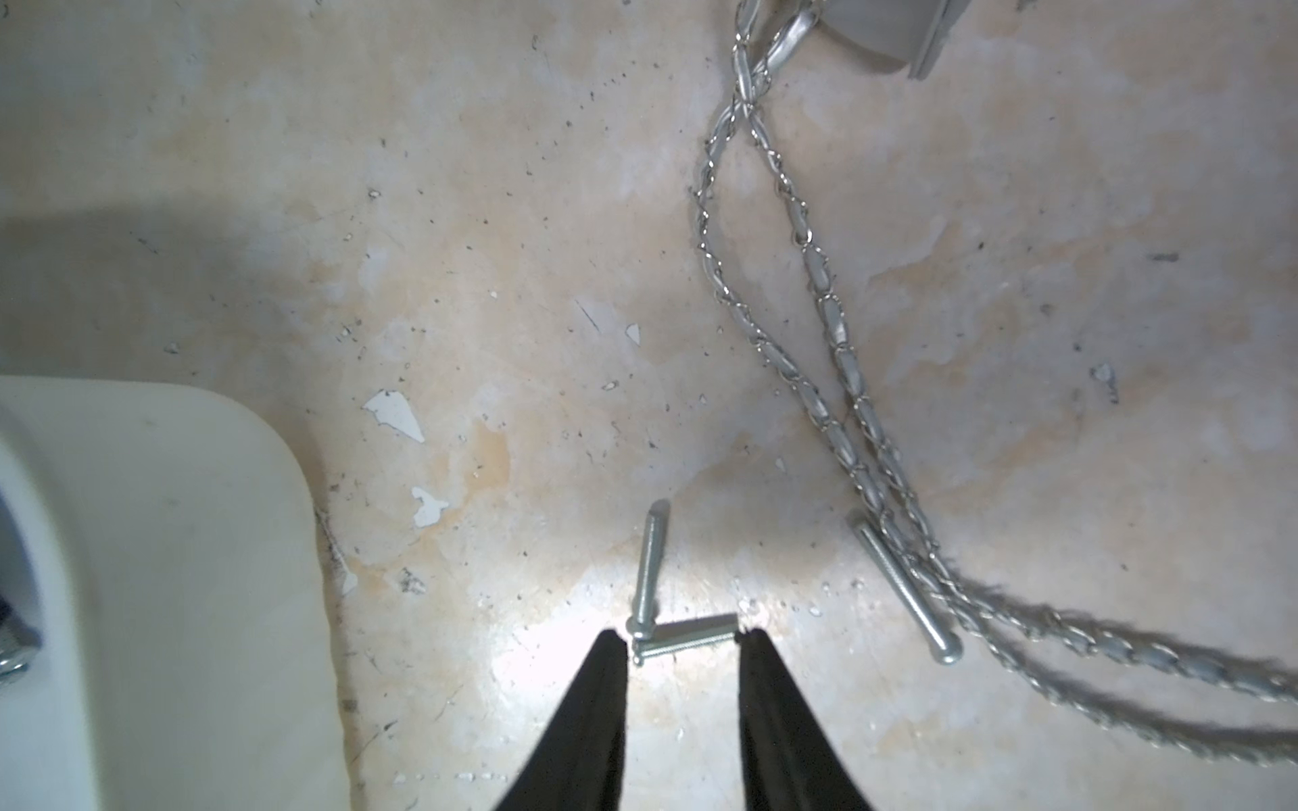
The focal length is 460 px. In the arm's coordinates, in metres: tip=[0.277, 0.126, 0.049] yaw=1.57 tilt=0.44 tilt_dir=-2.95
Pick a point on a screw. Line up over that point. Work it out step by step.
Screw: pixel (656, 522)
Spot straight below the gripper: (669, 579)
Offset right in the picture: about -0.004 m
Offset up in the picture: about 0.016 m
Picture right, in the arm's axes = (cos(yaw), sin(yaw)) = (cos(1.57), sin(1.57)) = (0.001, 1.000)
Picture up, in the arm's axes = (-sin(yaw), cos(yaw)) = (-1.000, 0.001)
Move = offset right * picture right + offset up * picture up = -0.004 * (0.001, 1.000) + 0.016 * (-1.000, 0.001) = (-0.016, -0.004) m
Goal = tip + move = (0.277, 0.126) + (-0.016, -0.004) = (0.261, 0.122) m
Length of the move = sqrt((-0.016)^2 + (-0.004)^2) = 0.016 m
Lined up before moving (within 0.02 m)? 0.016 < 0.02, so yes
